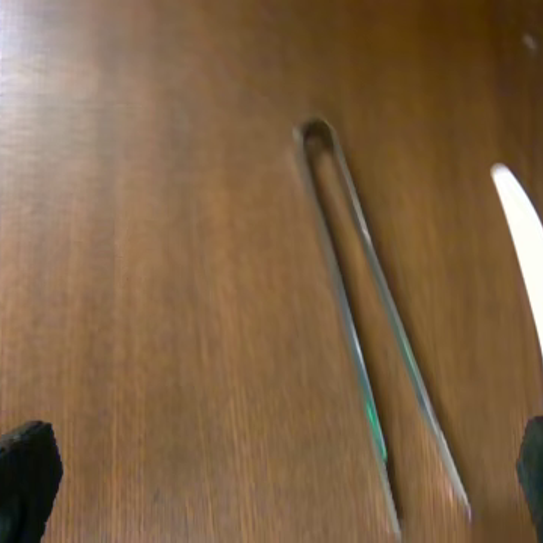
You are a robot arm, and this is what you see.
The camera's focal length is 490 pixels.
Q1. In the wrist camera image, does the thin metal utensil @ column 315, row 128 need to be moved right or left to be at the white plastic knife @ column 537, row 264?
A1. Right.

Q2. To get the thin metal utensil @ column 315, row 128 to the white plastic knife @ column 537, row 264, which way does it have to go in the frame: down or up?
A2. Down.

